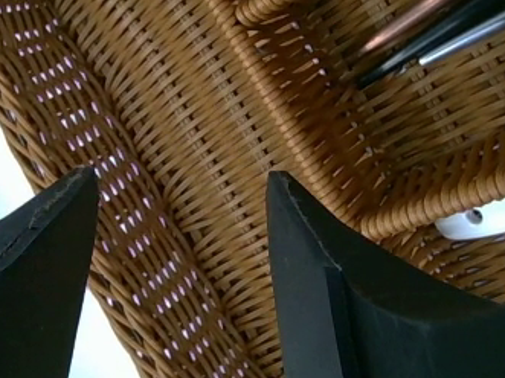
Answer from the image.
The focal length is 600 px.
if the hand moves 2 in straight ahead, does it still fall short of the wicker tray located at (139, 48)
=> Yep.
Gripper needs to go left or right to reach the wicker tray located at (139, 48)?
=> Left.
